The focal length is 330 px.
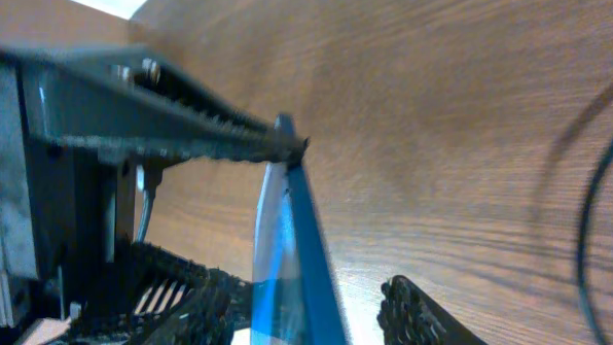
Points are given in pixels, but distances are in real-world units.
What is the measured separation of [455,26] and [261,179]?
22.8 centimetres

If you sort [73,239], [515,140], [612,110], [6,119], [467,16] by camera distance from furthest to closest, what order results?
[467,16] > [515,140] > [612,110] > [73,239] > [6,119]

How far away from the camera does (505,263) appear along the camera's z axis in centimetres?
18.7

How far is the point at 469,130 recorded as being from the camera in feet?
0.678

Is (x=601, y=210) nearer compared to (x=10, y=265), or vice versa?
(x=10, y=265)

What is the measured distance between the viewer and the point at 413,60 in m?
0.239

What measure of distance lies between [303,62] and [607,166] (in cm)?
24.7

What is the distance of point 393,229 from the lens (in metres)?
0.240

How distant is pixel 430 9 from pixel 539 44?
7.9 cm

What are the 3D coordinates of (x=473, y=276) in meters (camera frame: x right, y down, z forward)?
(0.100, 0.062, 0.199)

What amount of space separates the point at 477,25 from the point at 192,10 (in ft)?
1.517

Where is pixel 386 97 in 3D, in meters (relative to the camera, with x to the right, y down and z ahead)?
(0.061, -0.057, 0.253)

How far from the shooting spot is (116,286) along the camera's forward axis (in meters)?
0.150

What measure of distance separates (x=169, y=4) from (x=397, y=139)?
1.835ft

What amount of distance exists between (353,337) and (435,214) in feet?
0.387

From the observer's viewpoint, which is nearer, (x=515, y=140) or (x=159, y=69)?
(x=159, y=69)

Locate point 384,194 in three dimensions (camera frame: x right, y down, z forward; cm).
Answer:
(5.8, 1.6, 24.8)

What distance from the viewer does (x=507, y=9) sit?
0.196m

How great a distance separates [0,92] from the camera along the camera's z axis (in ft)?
0.278

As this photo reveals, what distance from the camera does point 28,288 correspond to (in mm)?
123

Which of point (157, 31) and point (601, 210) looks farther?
point (157, 31)

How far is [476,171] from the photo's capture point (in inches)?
7.95

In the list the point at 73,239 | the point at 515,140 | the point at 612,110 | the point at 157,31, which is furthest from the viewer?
the point at 157,31
